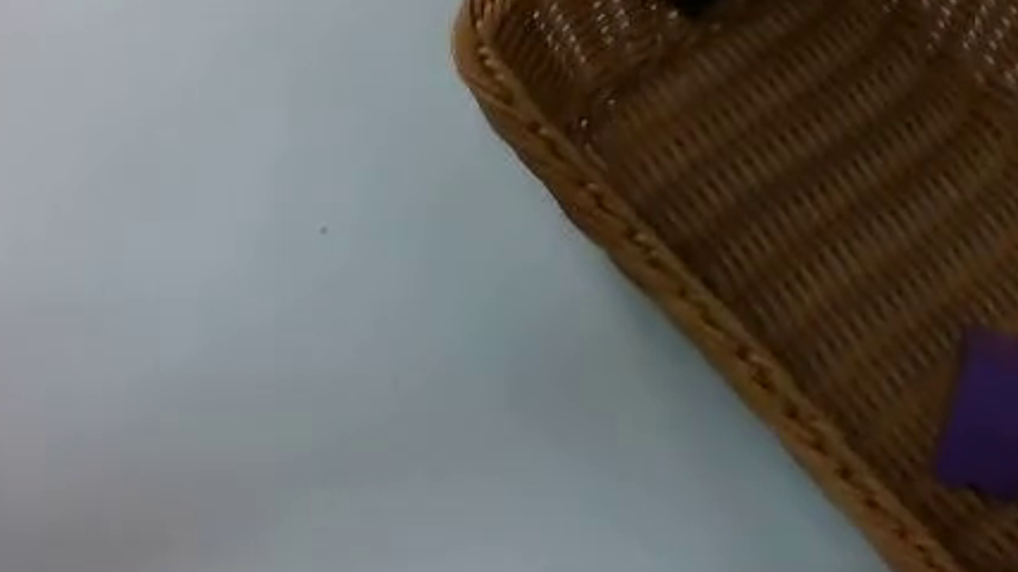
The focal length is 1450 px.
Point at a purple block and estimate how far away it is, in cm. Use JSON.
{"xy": [1009, 377], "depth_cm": 46.5}
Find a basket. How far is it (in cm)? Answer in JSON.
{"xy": [914, 139], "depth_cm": 54.5}
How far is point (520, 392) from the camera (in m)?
0.500
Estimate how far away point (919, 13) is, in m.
0.561
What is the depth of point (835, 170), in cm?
53.7
